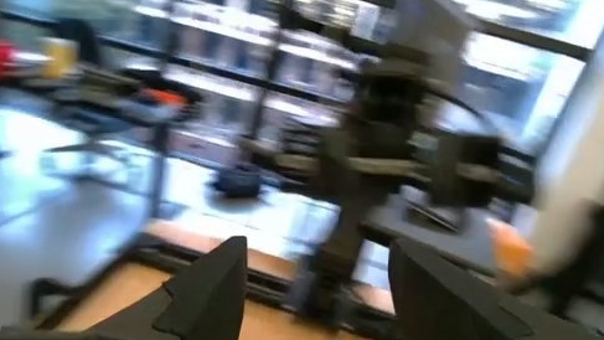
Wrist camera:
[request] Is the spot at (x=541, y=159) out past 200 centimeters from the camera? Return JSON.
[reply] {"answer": true}
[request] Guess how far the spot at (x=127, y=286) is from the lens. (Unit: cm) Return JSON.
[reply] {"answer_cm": 66.3}
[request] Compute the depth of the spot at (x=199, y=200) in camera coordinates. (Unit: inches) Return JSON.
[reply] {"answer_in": 110.4}
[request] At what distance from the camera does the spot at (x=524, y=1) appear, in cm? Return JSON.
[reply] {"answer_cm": 305.2}
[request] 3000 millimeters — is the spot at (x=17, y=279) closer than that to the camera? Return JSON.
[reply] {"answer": true}
